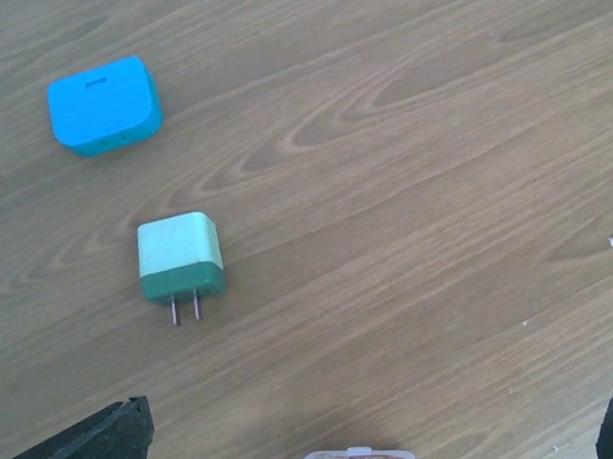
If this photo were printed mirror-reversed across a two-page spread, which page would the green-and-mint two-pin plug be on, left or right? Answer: right
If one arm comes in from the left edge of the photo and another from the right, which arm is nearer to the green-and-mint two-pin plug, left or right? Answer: left
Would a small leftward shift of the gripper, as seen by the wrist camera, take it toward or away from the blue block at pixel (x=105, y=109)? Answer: toward
